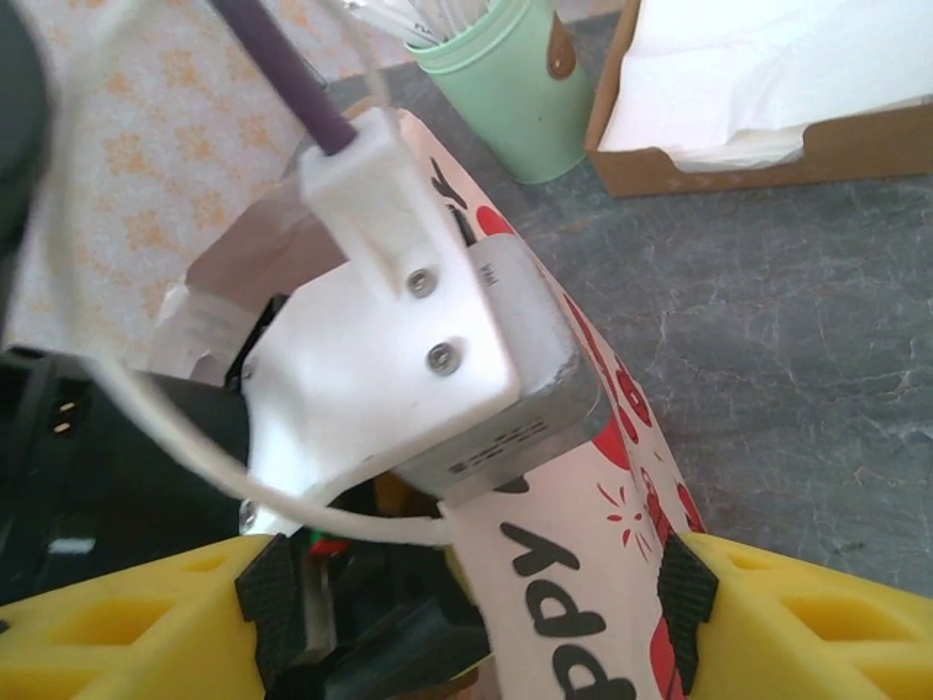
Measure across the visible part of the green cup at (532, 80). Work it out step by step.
Real span ≈ 9.8 cm
Edges: (466, 121), (574, 55)
Span in pixels = √((574 − 466)² + (121 − 55)²) = 127 px
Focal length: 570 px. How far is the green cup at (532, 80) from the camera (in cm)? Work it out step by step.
Distance = focal length × real span ÷ span in pixels = 570 × 9.8 ÷ 127 = 44.0 cm
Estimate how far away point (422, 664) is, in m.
0.137
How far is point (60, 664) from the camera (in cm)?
5.7
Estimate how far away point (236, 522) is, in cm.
12.2
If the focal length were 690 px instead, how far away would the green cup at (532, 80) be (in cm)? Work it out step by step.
Distance = focal length × real span ÷ span in pixels = 690 × 9.8 ÷ 127 = 53.2 cm
